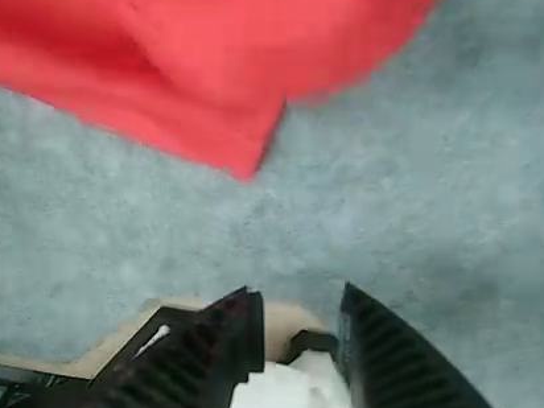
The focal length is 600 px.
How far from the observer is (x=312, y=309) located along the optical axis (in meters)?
0.217

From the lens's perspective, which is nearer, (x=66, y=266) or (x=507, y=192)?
(x=507, y=192)

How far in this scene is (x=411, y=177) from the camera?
0.598 ft

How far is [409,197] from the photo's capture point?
7.33 inches

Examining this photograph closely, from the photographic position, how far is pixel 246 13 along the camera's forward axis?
156 millimetres

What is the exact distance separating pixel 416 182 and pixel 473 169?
1.7cm

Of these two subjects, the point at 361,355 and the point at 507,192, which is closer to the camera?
the point at 361,355

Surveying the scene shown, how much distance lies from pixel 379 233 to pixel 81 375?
143 mm

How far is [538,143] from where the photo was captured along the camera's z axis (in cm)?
17.1

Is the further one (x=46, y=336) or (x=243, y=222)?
(x=46, y=336)

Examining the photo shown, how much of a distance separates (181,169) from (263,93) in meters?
0.039

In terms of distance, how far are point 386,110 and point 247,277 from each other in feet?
0.258

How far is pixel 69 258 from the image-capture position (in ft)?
0.711

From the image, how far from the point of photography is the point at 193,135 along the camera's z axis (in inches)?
7.21

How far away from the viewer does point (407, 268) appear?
0.660 feet

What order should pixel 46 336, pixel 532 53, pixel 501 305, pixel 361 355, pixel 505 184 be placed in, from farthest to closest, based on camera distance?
pixel 46 336 > pixel 501 305 > pixel 505 184 > pixel 532 53 > pixel 361 355

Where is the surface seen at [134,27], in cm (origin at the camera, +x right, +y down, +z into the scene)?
(-3.7, -4.7, 16.5)

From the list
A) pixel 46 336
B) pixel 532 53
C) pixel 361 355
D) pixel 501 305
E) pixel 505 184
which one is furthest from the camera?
pixel 46 336

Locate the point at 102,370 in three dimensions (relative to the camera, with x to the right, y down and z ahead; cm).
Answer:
(-6.9, 6.8, 24.7)

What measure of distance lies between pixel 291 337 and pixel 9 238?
0.350 feet

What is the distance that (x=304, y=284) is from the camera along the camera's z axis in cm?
21.1

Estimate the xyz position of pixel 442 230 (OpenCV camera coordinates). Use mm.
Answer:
(55, 8, 191)
